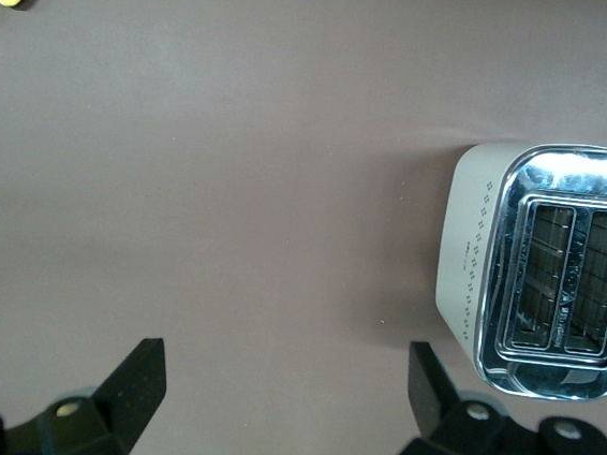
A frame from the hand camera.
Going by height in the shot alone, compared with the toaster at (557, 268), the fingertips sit lower.
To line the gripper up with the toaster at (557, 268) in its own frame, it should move 243 mm to the right and 34 mm down.
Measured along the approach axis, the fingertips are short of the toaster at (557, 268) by 228 mm.
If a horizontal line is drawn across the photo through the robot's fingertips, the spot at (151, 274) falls above it.
